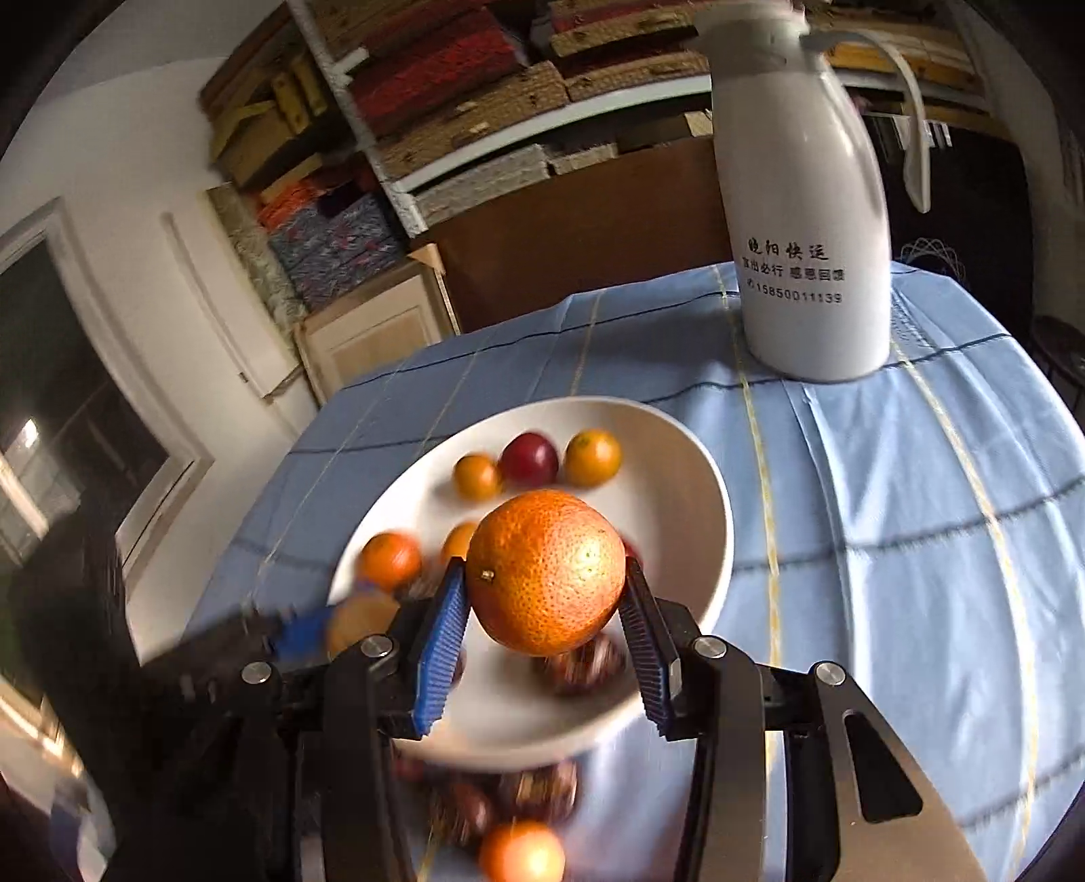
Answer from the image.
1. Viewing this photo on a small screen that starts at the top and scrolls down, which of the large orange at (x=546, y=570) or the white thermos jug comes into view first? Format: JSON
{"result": "the white thermos jug"}
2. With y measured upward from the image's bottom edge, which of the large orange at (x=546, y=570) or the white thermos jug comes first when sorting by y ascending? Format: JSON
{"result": "the large orange"}
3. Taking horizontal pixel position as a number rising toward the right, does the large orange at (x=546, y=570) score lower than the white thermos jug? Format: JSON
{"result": "yes"}
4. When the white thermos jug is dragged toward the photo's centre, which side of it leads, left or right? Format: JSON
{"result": "left"}
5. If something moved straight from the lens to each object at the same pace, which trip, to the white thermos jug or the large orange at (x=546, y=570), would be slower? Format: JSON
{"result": "the white thermos jug"}
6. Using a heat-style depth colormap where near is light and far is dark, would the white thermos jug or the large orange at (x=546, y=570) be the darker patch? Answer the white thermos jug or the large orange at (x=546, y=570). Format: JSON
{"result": "the white thermos jug"}
